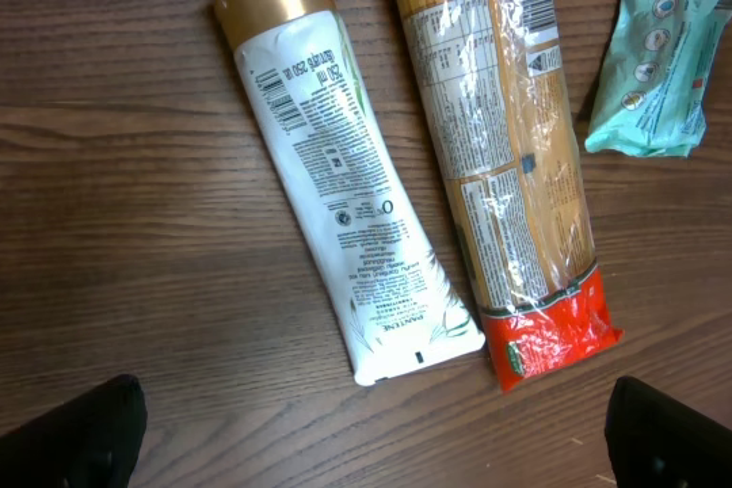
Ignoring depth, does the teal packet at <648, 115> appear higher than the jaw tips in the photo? yes
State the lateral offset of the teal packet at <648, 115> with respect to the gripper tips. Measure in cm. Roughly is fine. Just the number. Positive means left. -17
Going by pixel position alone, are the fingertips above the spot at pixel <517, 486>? yes
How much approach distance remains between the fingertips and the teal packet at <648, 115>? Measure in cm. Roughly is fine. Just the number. 20
